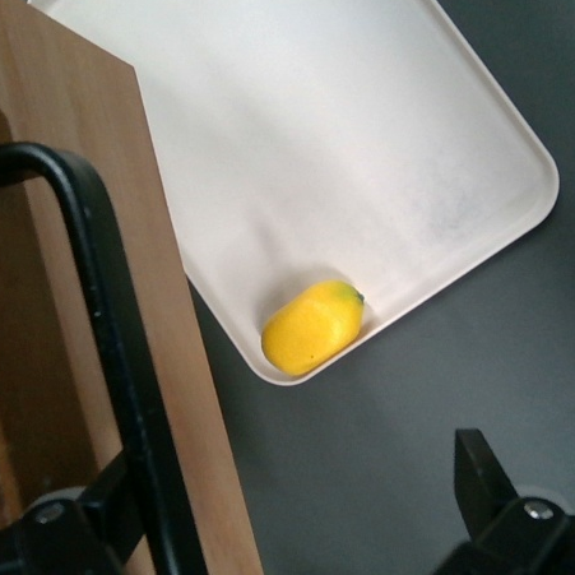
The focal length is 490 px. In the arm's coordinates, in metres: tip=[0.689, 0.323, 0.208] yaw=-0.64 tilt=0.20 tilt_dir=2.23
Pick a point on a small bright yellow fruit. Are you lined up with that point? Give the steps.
Small bright yellow fruit: at (318, 325)
Going straight down, the gripper lands at: (380, 317)
Offset right in the picture ≈ -0.038 m
Offset up in the picture ≈ 0.001 m
Picture right, in the arm's axes = (cos(yaw), sin(yaw)) = (cos(-0.64), sin(-0.64)) = (0.802, -0.597)
Picture up, in the arm's axes = (-sin(yaw), cos(yaw)) = (0.597, 0.802)
Move = offset right × picture right + offset up × picture up = -0.038 × (0.802, -0.597) + 0.001 × (0.597, 0.802) = (-0.030, 0.023) m
Target = tip + move = (0.689, 0.323) + (-0.030, 0.023) = (0.659, 0.346) m
Length of the move = √((-0.030)² + 0.023²) = 0.038 m
Lined up (within 0.02 m)? 0.038 ≥ 0.02, so no
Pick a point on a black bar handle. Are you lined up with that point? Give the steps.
Black bar handle: at (8, 163)
Going straight down, the gripper lands at: (380, 317)
Offset right in the picture ≈ -0.066 m
Offset up in the picture ≈ 0.084 m
Picture right, in the arm's axes = (cos(yaw), sin(yaw)) = (cos(-0.64), sin(-0.64)) = (0.802, -0.597)
Picture up, in the arm's axes = (-sin(yaw), cos(yaw)) = (0.597, 0.802)
Move = offset right × picture right + offset up × picture up = -0.066 × (0.802, -0.597) + 0.084 × (0.597, 0.802) = (-0.003, 0.107) m
Target = tip + move = (0.689, 0.323) + (-0.003, 0.107) = (0.686, 0.430) m
Length of the move = √((-0.003)² + 0.107²) = 0.107 m
Lined up (within 0.02 m)? 0.107 ≥ 0.02, so no
